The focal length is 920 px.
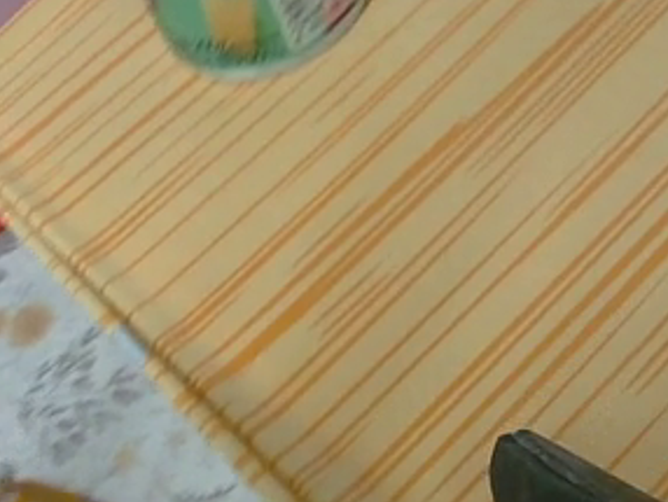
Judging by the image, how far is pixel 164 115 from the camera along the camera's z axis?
27.2cm

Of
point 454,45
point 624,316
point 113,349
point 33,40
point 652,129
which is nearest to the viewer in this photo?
point 624,316

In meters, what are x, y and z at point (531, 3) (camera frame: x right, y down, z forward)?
(0.052, -0.065, 0.255)

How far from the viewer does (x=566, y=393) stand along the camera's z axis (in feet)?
0.61

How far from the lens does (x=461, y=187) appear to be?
0.23m

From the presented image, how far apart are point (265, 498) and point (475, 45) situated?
13.5 centimetres

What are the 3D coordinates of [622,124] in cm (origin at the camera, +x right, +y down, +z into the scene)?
(6.6, -2.9, 22.3)

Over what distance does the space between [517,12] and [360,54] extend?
4.3 cm

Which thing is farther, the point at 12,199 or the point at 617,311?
the point at 12,199

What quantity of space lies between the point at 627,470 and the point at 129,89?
0.18 m

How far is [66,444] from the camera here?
600mm

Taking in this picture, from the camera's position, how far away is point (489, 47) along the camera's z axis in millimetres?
250

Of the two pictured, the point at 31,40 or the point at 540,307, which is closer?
the point at 540,307

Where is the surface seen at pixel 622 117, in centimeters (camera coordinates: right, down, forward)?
(6.7, -3.1, 22.4)

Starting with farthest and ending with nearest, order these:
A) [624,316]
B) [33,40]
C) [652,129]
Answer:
[33,40] → [652,129] → [624,316]

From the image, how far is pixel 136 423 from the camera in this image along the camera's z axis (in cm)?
59.1

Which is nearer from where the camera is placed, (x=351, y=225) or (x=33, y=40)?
(x=351, y=225)

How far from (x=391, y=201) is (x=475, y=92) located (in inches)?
1.51

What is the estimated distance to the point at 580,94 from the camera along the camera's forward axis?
0.23 m

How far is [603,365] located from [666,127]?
0.207ft

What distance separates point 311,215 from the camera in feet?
0.77

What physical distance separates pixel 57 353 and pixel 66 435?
7.1 centimetres

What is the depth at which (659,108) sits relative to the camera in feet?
0.73
